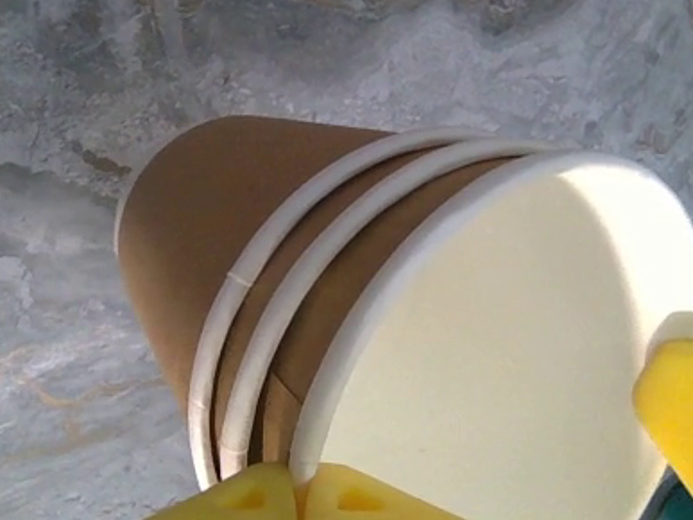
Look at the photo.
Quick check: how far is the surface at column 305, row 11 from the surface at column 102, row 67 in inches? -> 2.8
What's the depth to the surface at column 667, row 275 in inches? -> 5.0
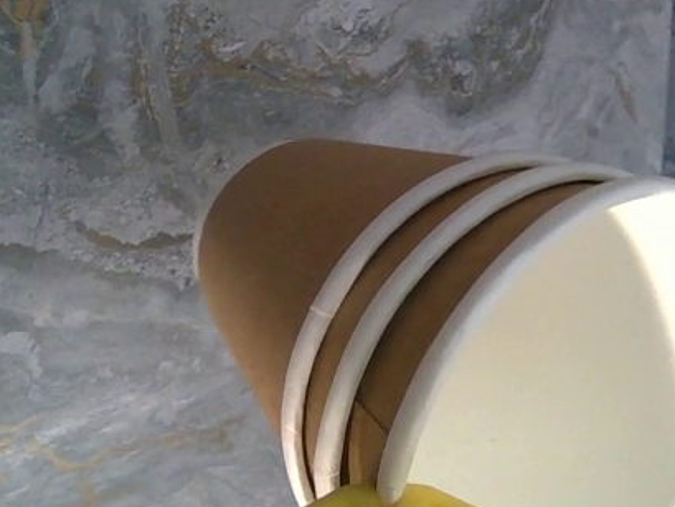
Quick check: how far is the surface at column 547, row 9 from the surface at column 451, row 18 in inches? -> 2.9
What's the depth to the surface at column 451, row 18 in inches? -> 11.2
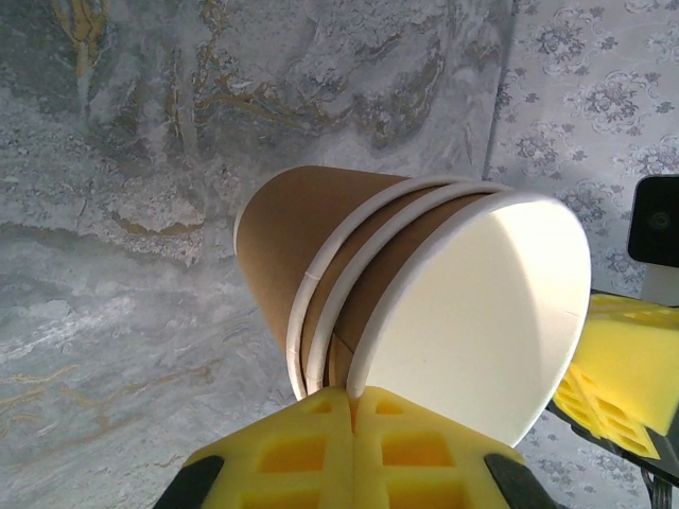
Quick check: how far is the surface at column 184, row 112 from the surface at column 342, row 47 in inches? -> 4.1
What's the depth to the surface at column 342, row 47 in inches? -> 8.8
